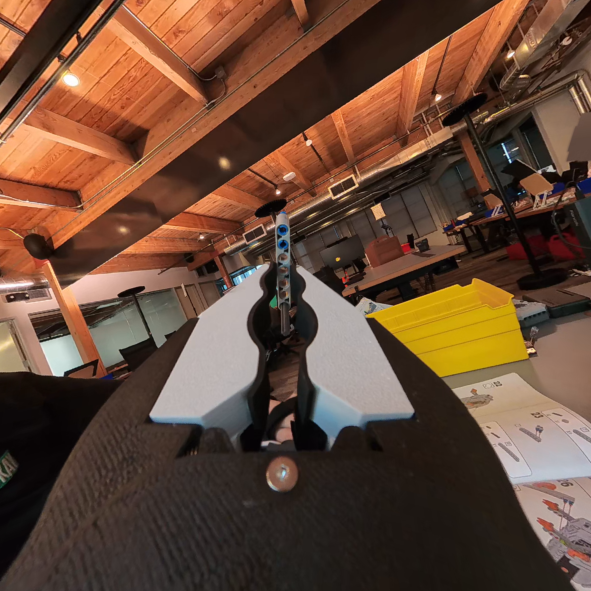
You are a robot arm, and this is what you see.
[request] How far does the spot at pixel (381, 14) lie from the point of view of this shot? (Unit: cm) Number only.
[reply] 232.3
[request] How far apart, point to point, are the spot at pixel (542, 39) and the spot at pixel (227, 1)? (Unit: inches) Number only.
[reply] 163.7
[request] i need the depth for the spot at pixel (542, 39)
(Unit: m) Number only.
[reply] 3.551
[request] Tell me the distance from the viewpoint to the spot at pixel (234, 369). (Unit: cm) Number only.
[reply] 7.6
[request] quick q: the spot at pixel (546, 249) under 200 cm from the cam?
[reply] nope
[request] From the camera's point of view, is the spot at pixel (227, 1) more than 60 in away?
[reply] yep
